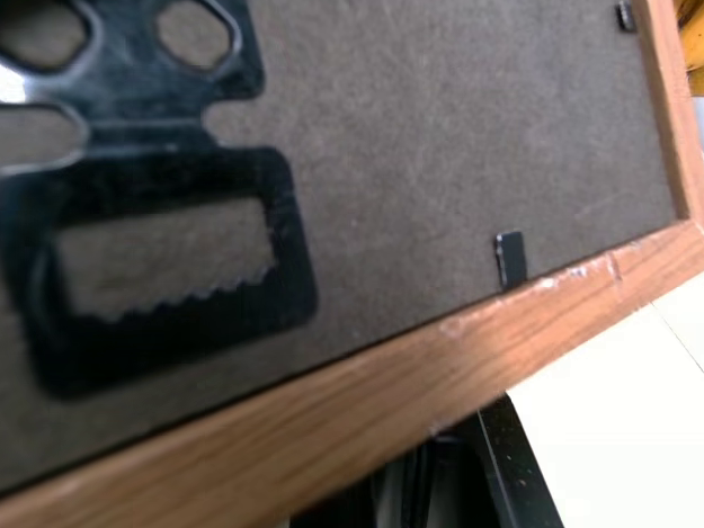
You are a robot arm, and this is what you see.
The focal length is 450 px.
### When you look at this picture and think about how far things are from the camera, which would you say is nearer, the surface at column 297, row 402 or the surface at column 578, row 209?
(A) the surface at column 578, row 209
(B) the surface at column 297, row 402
(B) the surface at column 297, row 402

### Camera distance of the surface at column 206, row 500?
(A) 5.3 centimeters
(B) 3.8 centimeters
(A) 5.3 centimeters

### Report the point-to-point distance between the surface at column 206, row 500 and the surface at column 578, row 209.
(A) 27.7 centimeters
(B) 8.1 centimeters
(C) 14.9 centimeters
(B) 8.1 centimeters

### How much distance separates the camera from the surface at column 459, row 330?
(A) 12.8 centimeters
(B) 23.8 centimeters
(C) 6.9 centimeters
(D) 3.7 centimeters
(C) 6.9 centimeters

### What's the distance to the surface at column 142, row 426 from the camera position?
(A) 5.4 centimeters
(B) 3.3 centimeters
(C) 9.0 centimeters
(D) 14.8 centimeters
(A) 5.4 centimeters

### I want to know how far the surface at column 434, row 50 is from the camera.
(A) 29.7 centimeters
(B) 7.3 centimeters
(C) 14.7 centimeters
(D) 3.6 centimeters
(B) 7.3 centimeters

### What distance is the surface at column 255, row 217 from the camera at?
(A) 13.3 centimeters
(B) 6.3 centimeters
(B) 6.3 centimeters

